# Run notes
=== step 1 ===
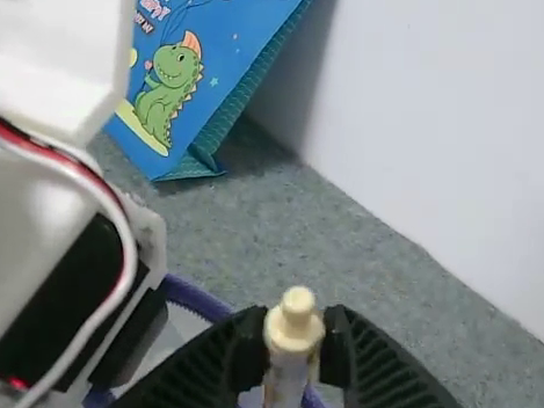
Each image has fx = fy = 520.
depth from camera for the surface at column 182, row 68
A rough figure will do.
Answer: 21 inches
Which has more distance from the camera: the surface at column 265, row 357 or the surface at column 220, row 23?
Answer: the surface at column 220, row 23
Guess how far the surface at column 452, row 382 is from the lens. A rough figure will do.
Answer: 15 inches
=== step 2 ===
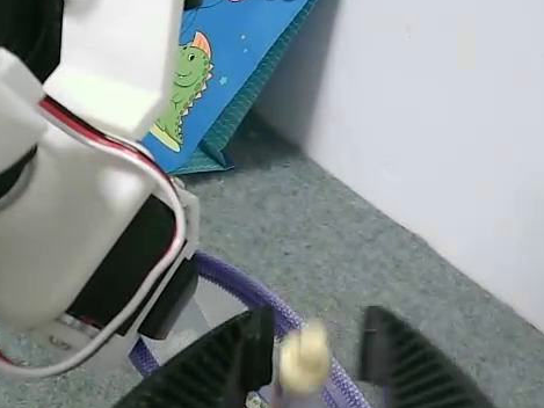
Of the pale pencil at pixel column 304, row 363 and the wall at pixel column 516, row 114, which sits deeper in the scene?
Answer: the wall
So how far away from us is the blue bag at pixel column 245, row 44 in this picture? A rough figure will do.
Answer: 21 inches
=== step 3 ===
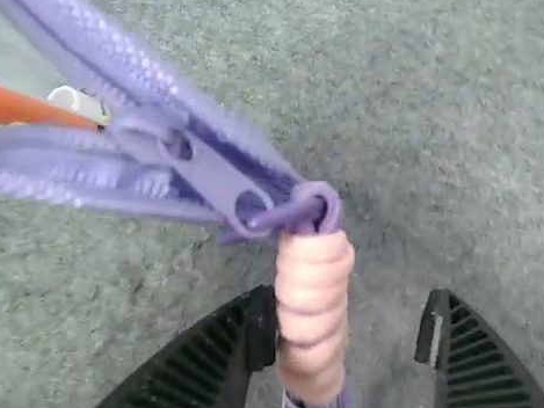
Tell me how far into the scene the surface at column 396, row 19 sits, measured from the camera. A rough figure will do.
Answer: 13 inches
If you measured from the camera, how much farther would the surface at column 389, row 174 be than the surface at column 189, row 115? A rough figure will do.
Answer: 7 inches
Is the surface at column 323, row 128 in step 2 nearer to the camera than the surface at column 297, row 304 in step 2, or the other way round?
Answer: the surface at column 297, row 304 in step 2
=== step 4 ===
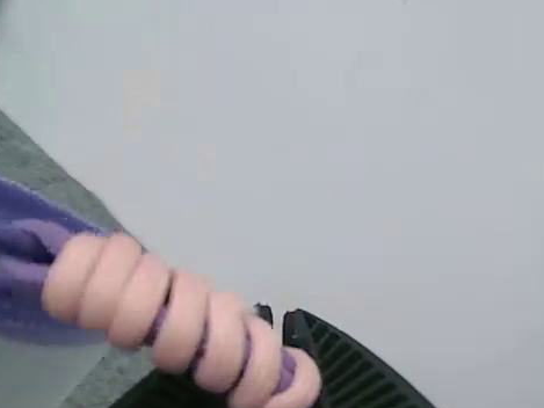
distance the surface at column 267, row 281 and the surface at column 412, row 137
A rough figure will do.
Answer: 7 inches
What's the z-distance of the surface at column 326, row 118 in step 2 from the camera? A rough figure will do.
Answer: 23 inches
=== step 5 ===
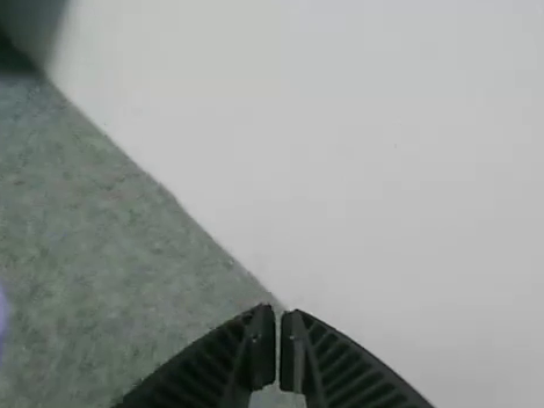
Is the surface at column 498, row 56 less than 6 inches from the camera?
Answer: no
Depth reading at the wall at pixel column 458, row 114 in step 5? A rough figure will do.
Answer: 13 inches
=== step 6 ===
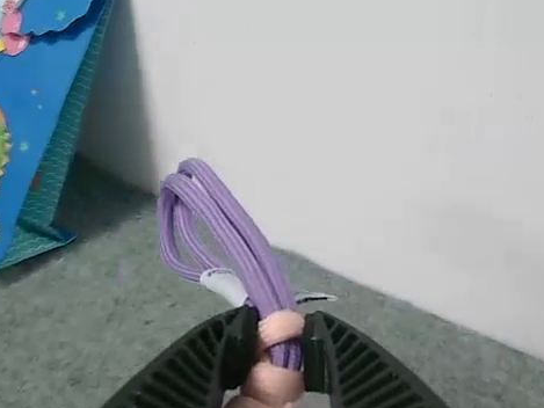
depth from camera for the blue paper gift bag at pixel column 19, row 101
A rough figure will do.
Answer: 19 inches
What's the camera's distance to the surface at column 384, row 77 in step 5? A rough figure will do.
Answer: 14 inches
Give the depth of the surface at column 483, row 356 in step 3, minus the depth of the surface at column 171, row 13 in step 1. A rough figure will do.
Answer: -18 inches
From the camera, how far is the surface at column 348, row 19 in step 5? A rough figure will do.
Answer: 14 inches
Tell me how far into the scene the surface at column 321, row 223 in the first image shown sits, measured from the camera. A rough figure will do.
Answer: 20 inches
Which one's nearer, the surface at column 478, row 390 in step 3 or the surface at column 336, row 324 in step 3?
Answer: the surface at column 478, row 390 in step 3
